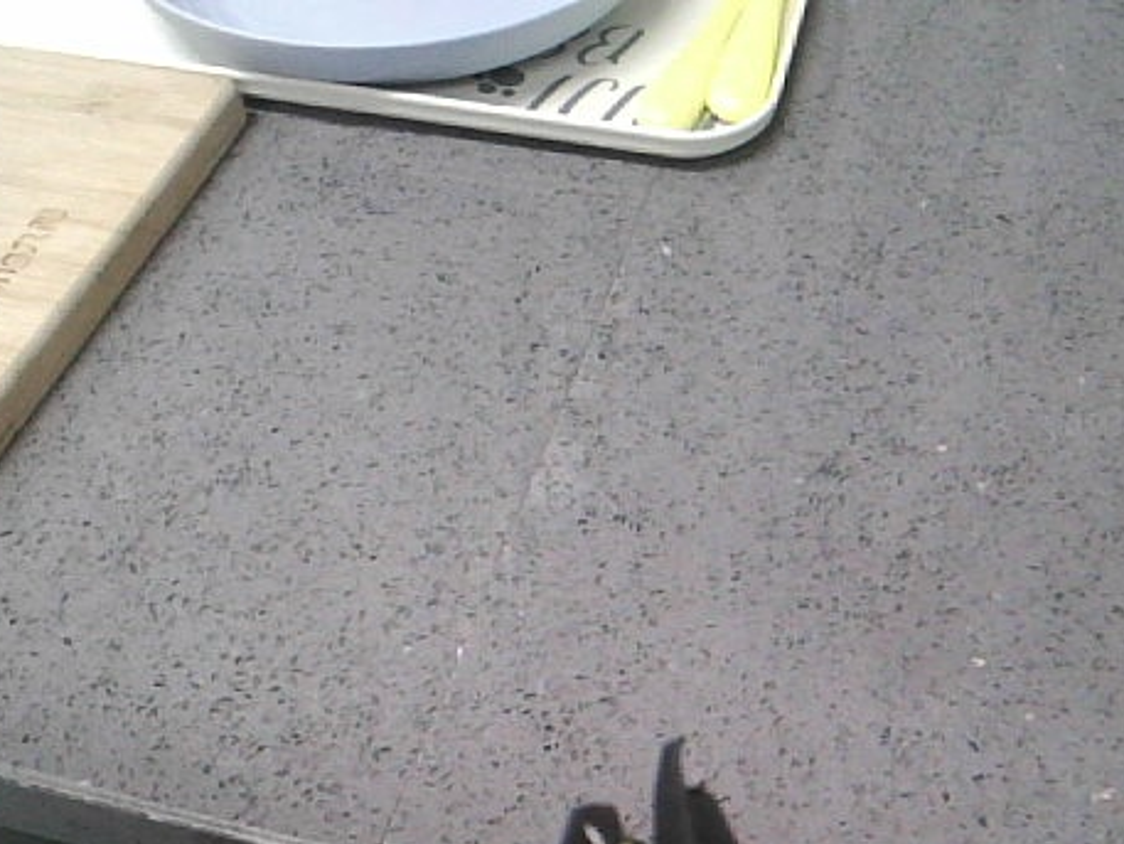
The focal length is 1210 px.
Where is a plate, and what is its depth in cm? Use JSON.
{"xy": [475, 43], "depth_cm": 43.5}
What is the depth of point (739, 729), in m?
0.304
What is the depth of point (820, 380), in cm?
37.5
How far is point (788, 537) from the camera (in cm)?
33.8
